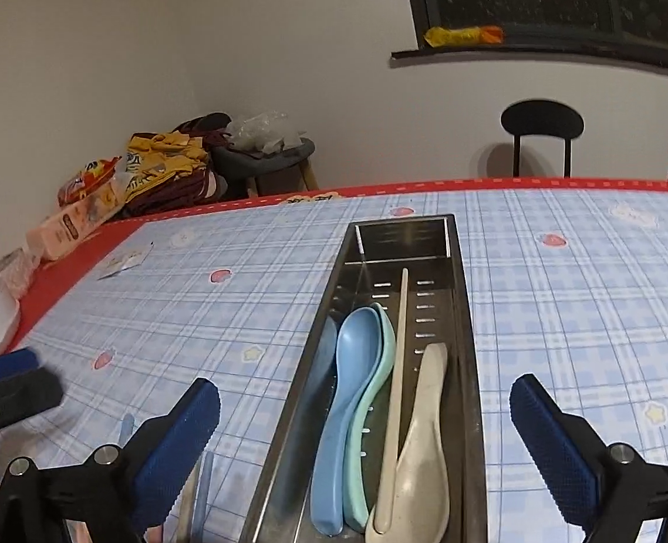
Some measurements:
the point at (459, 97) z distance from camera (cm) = 102.9
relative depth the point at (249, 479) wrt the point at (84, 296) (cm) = -25.9
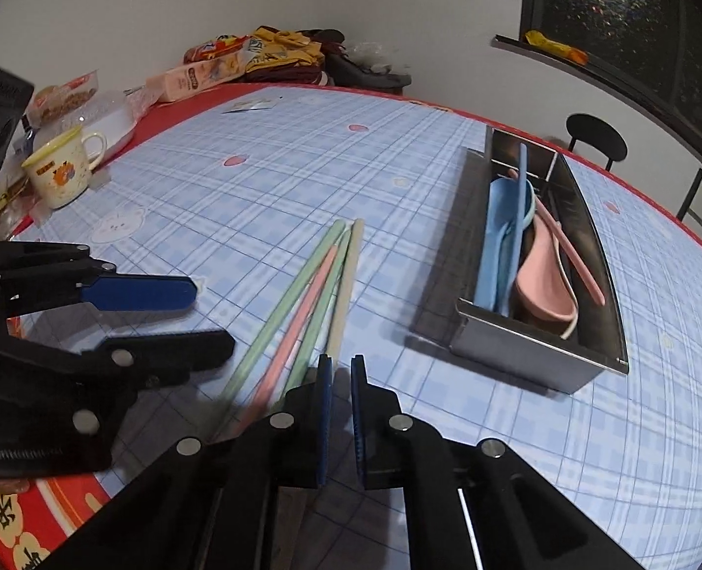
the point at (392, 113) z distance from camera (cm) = 40.8
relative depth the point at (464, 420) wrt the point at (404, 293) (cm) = -4.9
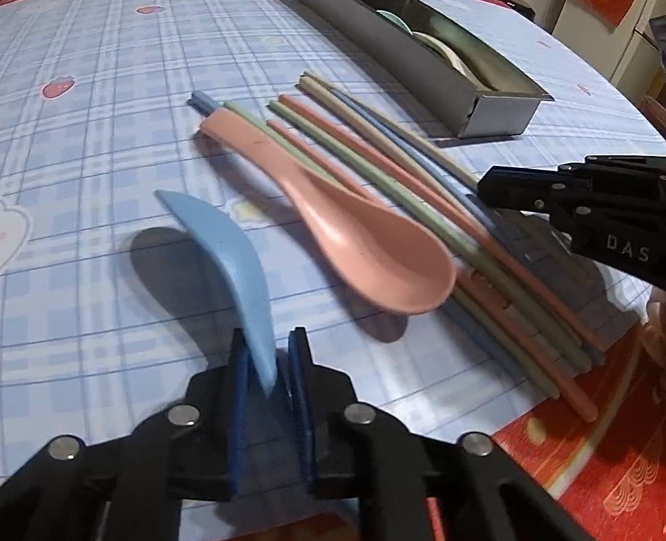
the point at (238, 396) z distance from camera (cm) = 8.5
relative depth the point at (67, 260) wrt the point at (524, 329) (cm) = -3.4
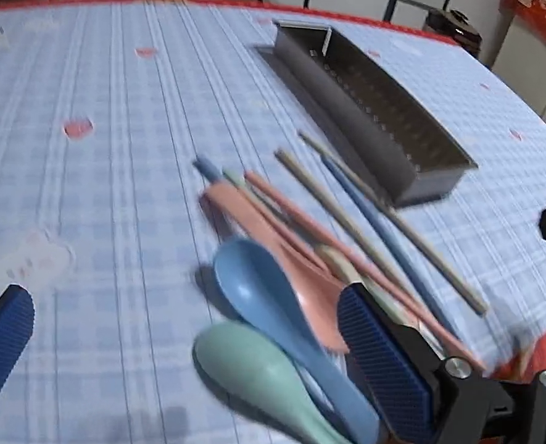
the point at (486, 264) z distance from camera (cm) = 30.1
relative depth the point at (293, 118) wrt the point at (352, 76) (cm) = -9.1
